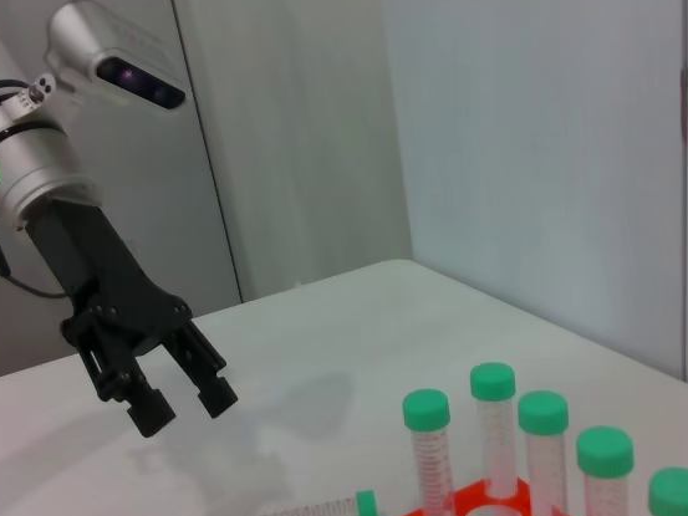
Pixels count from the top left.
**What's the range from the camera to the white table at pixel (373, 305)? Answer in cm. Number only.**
82.9

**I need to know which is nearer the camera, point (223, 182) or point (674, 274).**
point (674, 274)

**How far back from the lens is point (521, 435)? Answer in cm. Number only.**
51.2

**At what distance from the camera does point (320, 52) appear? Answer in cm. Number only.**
124.6

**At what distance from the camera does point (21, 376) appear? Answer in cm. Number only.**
77.6

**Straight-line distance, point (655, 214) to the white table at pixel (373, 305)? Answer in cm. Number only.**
34.3

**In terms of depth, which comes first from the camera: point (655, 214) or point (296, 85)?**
point (655, 214)

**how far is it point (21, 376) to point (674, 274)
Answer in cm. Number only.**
62.1

